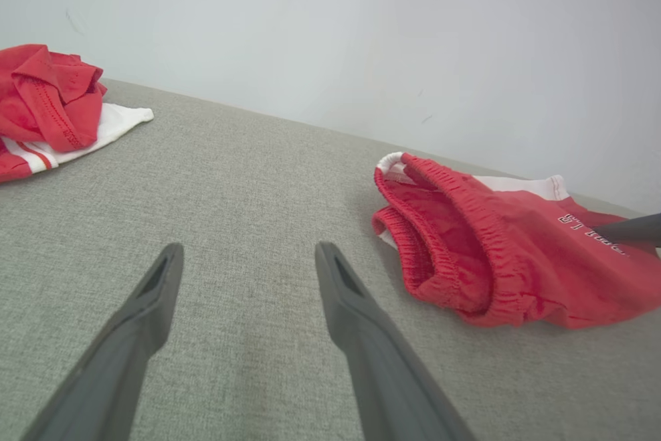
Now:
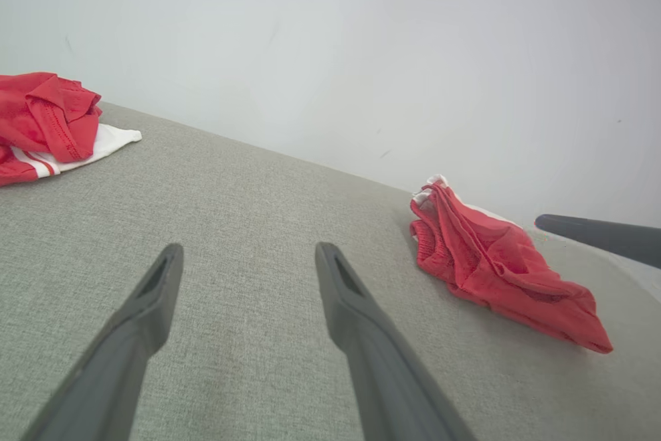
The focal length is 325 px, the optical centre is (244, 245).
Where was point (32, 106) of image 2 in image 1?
[20, 86]
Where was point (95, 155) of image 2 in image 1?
[100, 141]
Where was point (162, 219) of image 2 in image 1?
[182, 215]
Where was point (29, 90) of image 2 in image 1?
[15, 66]
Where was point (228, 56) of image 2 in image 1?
[246, 16]
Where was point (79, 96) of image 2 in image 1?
[78, 71]
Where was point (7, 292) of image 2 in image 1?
out of view
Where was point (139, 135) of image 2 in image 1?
[150, 114]
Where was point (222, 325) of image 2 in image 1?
[267, 354]
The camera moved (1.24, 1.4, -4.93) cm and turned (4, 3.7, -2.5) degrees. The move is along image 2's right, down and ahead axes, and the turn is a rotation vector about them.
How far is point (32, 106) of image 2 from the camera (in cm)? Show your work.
Match in image 1: (20, 86)
Lens distortion: too large to triangulate
Depth by eye ≈ 26.7 cm
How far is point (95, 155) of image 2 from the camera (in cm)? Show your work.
Match in image 1: (100, 141)
Lens distortion: small
Without the rotation = (100, 141) rotated by (-4, -3.7, 2.5) degrees = (82, 156)
Shift in x = 82 − 95 = -13 px
Pixels from centre = 82 − 244 = -162 px
Depth = (focal length × move right − pixels from centre × move ahead) / shift = (325 × 1.24 − (-162) × (-4.93)) / (-13) = (403 − 798.66) / (-13) = -395.66 / (-13) = 30.4 cm
